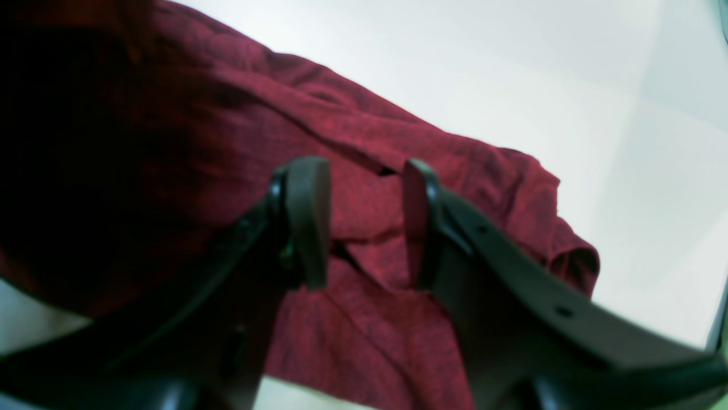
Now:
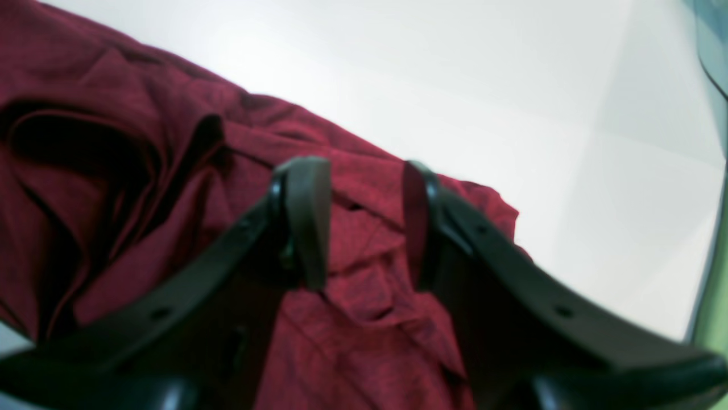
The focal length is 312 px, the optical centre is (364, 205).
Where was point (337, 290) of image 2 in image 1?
[368, 258]
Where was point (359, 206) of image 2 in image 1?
[391, 171]
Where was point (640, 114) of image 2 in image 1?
[688, 77]
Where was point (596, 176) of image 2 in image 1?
[641, 143]
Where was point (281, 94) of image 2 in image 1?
[307, 53]
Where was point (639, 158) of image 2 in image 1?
[686, 124]
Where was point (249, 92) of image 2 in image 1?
[273, 51]
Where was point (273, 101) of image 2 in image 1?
[299, 61]
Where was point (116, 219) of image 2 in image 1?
[145, 180]
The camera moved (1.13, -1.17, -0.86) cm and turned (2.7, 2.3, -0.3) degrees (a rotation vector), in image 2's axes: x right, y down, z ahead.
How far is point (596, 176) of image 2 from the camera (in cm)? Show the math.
Match in image 1: (641, 143)
Lens distortion: small
Corrected for the turn = (641, 143) rotated by (-2.7, -2.3, 0.3) degrees = (618, 161)
Shift in x = 618 − 596 = 22 px
Pixels from centre = 618 − 364 = 254 px
Depth = (focal length × move right − pixels from centre × move ahead) / shift = (312 × 1.13 − 254 × (-0.86)) / 22 = (352.56 − (-218.44)) / 22 = 571 / 22 = 26.0 cm
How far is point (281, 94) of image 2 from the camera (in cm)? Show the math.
Match in image 1: (307, 53)
Lens distortion: small
Corrected for the turn = (307, 53) rotated by (-2.7, -2.3, 0.3) degrees = (296, 69)
Shift in y = 69 − 94 = -25 px
Pixels from centre = 69 − 205 = -136 px
Depth = (focal length × move down − pixels from centre × move ahead) / shift = (312 × (-1.17) − (-136) × (-0.86)) / (-25) = (-365.04 − 116.96) / (-25) = -482 / (-25) = 19.3 cm
